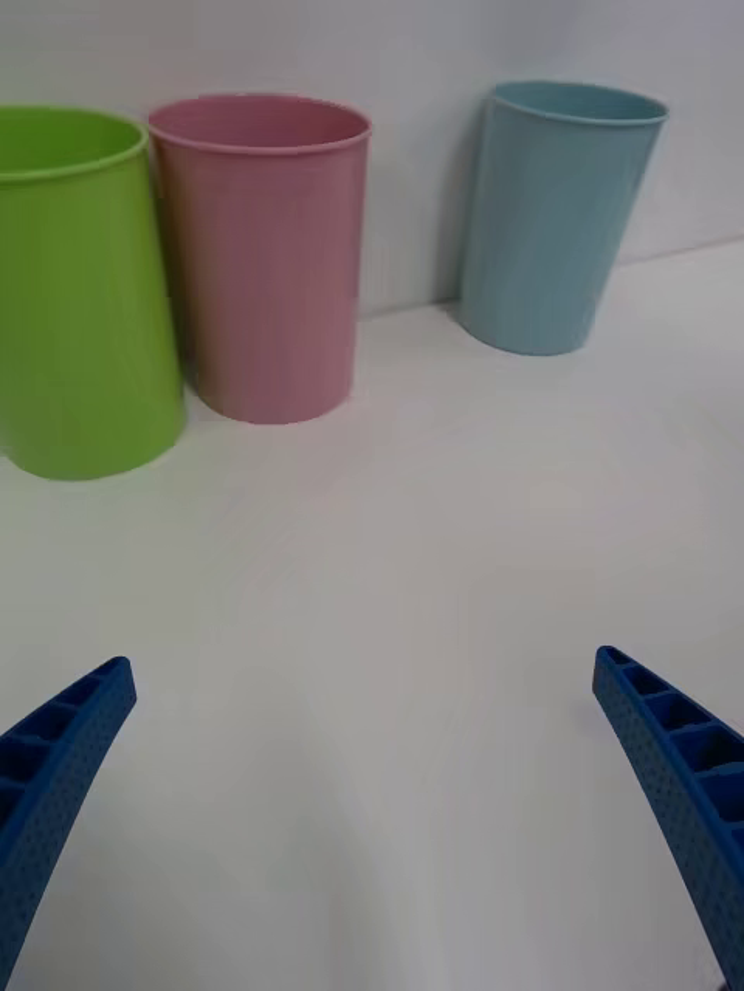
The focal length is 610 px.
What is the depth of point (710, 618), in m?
0.395
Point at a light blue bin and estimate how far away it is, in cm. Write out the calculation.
Pixel: (560, 217)
Edges: (516, 353), (583, 84)
Size in the image = √((583 − 516)² + (353 − 84)²) = 277 px
Physical size ≈ 27.1 cm
Depth = focal length × physical size / size in the image = 610 × 27.1 / 277 = 59.7 cm
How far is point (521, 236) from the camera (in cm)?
57.6
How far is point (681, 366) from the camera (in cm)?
64.4
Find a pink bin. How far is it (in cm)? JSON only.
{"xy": [262, 257], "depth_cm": 43.6}
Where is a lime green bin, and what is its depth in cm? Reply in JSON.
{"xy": [76, 294], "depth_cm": 38.3}
